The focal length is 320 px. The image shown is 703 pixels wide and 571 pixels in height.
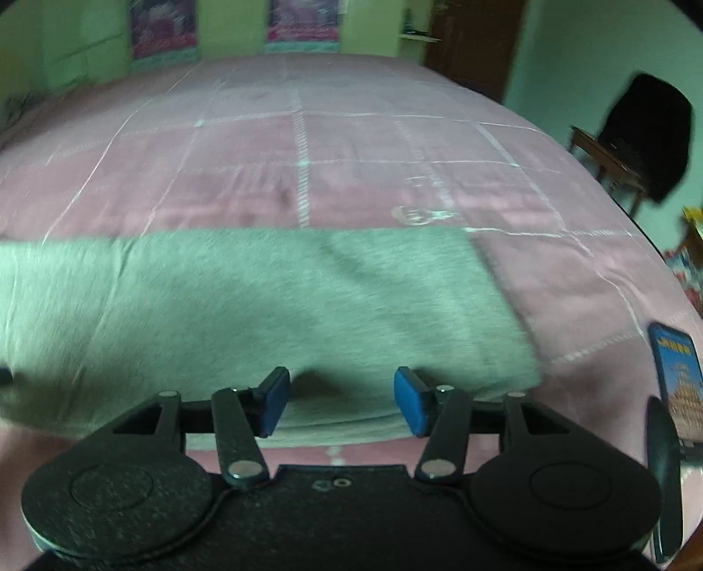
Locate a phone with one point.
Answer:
(674, 377)

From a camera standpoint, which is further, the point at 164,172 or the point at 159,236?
the point at 164,172

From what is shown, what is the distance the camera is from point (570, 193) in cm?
36.3

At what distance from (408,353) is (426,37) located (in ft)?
7.480

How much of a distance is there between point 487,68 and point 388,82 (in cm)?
202.0

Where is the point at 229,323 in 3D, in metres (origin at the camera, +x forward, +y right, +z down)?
(0.193, -0.071, 0.015)

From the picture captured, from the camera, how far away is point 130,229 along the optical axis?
261 mm

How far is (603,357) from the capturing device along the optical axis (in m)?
0.194

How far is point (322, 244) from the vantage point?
0.232m

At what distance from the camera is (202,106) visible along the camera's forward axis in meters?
0.493

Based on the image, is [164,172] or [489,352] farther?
[164,172]

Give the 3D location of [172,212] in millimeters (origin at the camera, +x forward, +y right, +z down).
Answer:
(283, -171, -86)

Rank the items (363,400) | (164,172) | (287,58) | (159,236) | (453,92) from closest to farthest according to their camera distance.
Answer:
(363,400), (159,236), (164,172), (453,92), (287,58)

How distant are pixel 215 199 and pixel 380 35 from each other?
5.667 ft

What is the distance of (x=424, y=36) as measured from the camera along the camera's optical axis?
5.148ft

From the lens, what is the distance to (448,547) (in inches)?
1.47

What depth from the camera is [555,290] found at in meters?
0.238

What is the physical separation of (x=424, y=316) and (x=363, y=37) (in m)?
1.826
